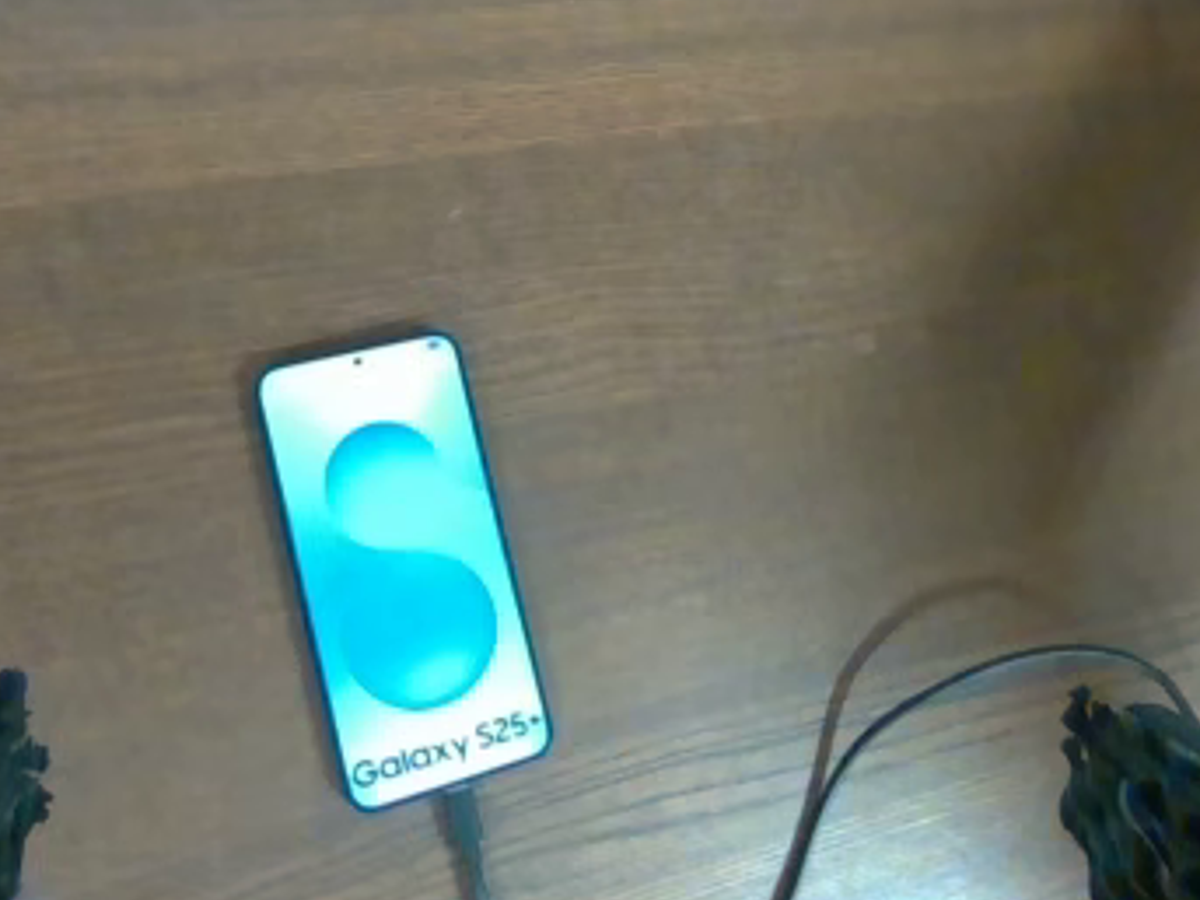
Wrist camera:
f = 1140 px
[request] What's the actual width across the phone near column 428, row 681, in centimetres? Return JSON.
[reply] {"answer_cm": 7.3}
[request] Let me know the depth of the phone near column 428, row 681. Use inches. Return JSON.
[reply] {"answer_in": 15.8}
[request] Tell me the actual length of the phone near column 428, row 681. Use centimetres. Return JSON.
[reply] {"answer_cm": 15.8}
